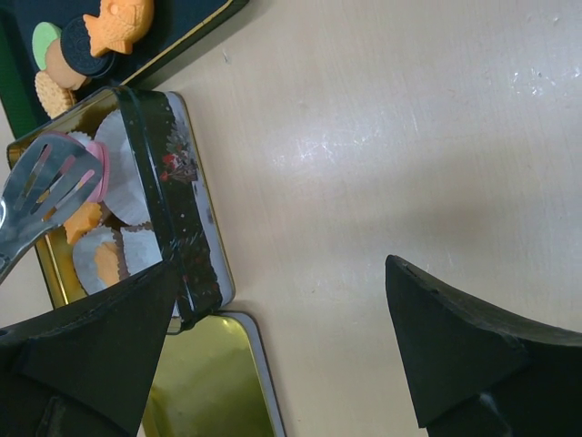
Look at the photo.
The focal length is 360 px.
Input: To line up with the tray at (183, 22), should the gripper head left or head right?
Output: left
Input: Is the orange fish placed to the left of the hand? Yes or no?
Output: yes
